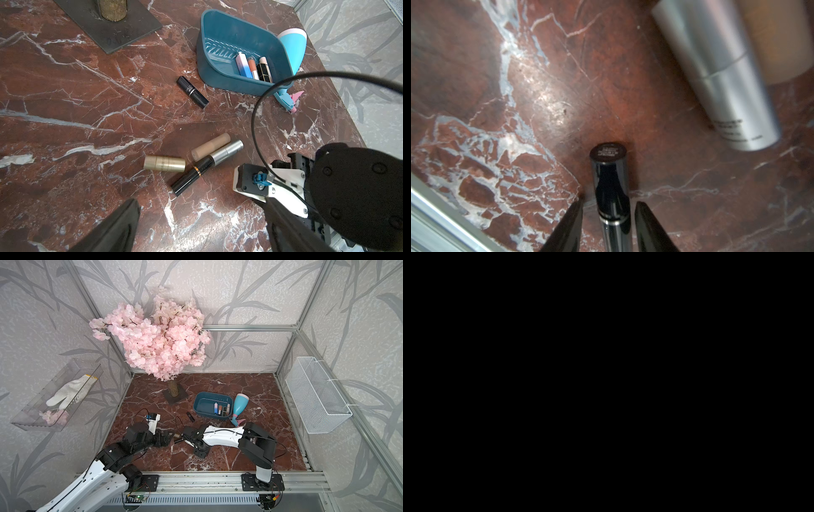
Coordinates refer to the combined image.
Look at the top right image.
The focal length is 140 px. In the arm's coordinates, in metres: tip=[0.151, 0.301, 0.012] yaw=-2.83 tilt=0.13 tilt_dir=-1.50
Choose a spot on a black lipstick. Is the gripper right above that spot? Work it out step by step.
Black lipstick: at (608, 174)
Going straight down, the gripper lands at: (608, 208)
Error right in the picture ≈ -0.001 m
Error up in the picture ≈ 0.034 m
Picture right, in the arm's axes = (cos(yaw), sin(yaw)) = (cos(-2.83), sin(-2.83)) = (-0.952, -0.307)
Picture up, in the arm's axes = (-sin(yaw), cos(yaw)) = (0.307, -0.952)
Move = error right × picture right + error up × picture up = -0.001 × (-0.952, -0.307) + 0.034 × (0.307, -0.952) = (0.011, -0.032) m
Target = tip + move = (0.151, 0.301) + (0.011, -0.032) = (0.162, 0.269) m
Length of the move = √(0.011² + (-0.032)²) = 0.034 m
Lined up (within 0.02 m)? 0.034 ≥ 0.02, so no
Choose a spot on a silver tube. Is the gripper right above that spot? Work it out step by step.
Silver tube: at (716, 76)
Going straight down, the gripper lands at: (608, 208)
Error right in the picture ≈ 0.041 m
Error up in the picture ≈ 0.079 m
Picture right, in the arm's axes = (cos(yaw), sin(yaw)) = (cos(-2.83), sin(-2.83)) = (-0.952, -0.307)
Picture up, in the arm's axes = (-sin(yaw), cos(yaw)) = (0.307, -0.952)
Move = error right × picture right + error up × picture up = 0.041 × (-0.952, -0.307) + 0.079 × (0.307, -0.952) = (-0.015, -0.088) m
Target = tip + move = (0.151, 0.301) + (-0.015, -0.088) = (0.136, 0.213) m
Length of the move = √((-0.015)² + (-0.088)²) = 0.089 m
Lined up (within 0.02 m)? 0.089 ≥ 0.02, so no
